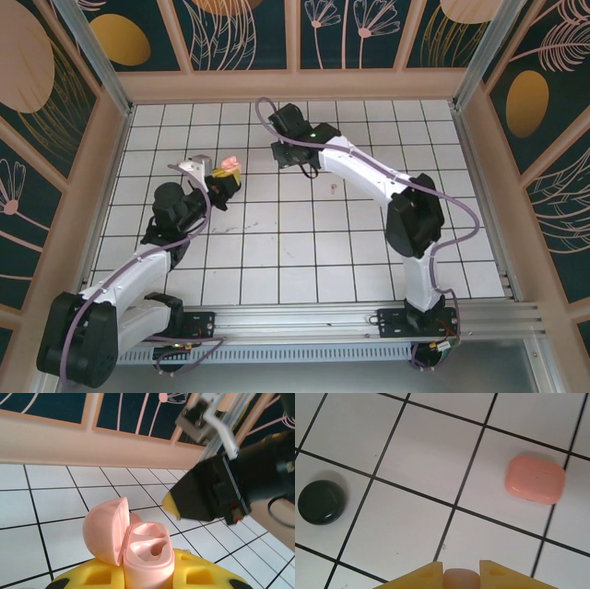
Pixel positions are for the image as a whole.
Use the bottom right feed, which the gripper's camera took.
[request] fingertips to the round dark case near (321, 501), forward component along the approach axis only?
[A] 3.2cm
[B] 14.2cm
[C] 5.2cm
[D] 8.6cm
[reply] B
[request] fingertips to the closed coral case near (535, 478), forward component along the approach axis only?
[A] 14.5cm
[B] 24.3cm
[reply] A
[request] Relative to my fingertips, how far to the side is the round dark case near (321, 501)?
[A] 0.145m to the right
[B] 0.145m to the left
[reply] B
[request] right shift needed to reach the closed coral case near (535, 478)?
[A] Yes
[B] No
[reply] A
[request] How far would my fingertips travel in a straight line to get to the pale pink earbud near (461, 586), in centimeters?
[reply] 0.5cm.
